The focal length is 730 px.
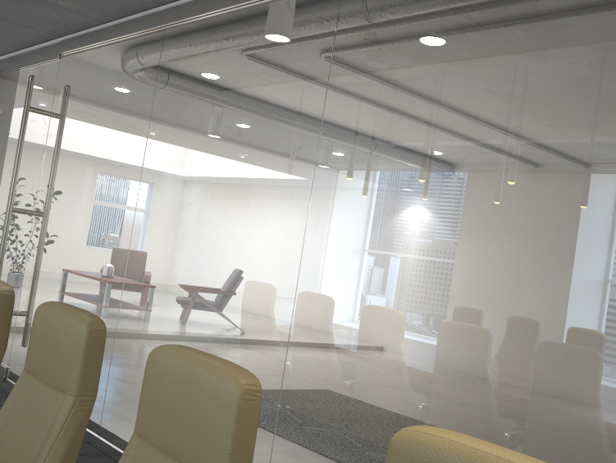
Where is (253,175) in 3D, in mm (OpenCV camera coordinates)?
(-352, -359, 4637)

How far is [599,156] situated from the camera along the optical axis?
2.98 m

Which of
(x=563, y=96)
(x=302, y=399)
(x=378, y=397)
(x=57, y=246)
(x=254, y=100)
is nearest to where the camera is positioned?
(x=563, y=96)

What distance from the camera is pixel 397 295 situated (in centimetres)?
365

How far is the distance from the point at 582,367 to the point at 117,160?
167 inches

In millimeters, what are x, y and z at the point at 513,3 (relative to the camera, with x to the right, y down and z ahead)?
(946, -1051, 3387)

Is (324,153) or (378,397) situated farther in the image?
(324,153)

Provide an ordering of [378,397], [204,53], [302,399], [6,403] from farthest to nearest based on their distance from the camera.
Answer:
1. [204,53]
2. [302,399]
3. [378,397]
4. [6,403]

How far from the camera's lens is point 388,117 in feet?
12.6

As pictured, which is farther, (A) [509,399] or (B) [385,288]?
(B) [385,288]

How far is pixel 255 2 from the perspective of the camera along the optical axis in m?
4.88

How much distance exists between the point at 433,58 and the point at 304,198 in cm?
109

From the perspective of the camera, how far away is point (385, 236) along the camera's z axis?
375 centimetres

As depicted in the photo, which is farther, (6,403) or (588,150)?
(588,150)

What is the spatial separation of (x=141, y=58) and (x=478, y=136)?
3479mm

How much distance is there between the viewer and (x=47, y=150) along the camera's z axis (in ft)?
23.3

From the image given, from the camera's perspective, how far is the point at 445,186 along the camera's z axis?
11.5 feet

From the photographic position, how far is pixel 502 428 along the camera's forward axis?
123 inches

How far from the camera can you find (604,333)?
287 centimetres

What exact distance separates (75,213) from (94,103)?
1.01 metres

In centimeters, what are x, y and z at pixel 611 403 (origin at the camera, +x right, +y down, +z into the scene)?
(115, 65, 281)

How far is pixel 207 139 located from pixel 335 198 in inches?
54.9

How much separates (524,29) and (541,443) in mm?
1802
